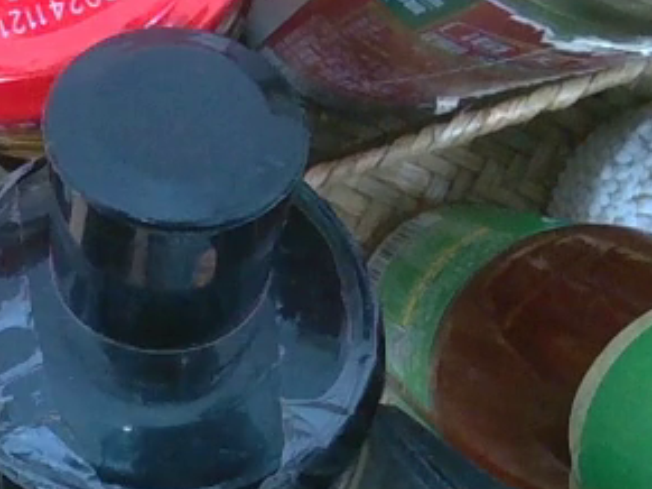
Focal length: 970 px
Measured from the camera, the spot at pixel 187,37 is 8.8 centimeters away.
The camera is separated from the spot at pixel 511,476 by 15.1 centimeters.
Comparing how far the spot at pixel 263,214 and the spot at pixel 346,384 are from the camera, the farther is the spot at pixel 346,384.
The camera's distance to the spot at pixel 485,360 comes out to 16.1 centimeters.
